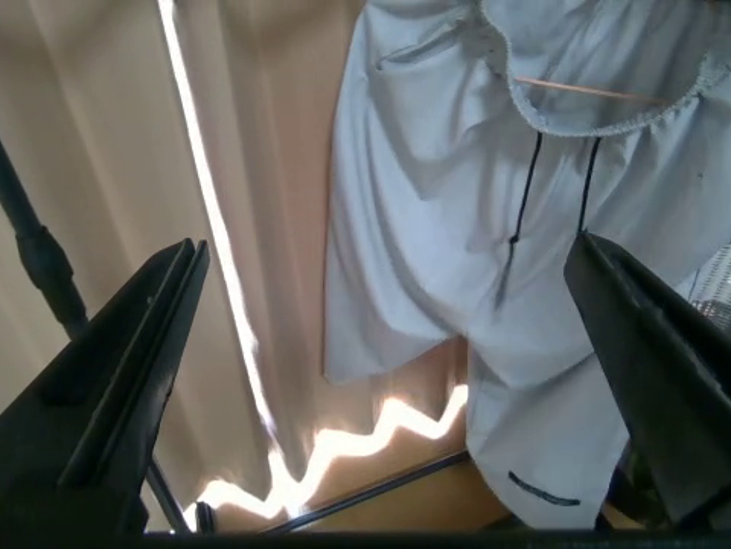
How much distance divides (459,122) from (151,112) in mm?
347

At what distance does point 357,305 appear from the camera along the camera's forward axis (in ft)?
2.543

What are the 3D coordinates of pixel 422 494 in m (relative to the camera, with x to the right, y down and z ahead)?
(0.127, 0.492, 1.118)

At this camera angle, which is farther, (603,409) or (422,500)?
(422,500)

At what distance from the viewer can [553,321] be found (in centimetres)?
63.1

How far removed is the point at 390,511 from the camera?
3.579 ft

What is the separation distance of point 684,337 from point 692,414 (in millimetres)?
21

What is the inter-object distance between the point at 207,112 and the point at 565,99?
0.384 meters

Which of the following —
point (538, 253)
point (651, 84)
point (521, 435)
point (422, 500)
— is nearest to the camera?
point (651, 84)

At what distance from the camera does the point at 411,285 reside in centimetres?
71.7

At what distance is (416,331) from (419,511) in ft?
1.792

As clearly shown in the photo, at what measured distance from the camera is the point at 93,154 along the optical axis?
1.959 feet

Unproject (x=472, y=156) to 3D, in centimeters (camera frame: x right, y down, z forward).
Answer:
(12.5, -13.8, 58.7)

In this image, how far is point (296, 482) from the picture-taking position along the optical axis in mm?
1131

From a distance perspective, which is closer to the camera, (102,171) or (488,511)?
(102,171)

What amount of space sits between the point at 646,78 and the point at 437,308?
14.61 inches

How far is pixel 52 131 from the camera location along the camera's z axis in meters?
0.558

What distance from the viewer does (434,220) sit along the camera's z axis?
658 millimetres

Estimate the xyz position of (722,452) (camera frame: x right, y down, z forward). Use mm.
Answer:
(71, 35, 101)

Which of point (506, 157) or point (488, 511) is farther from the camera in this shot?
point (488, 511)

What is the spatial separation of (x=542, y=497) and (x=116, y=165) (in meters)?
0.872

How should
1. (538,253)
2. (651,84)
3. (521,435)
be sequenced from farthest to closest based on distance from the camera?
(521,435) > (538,253) > (651,84)

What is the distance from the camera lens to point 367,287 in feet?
2.390
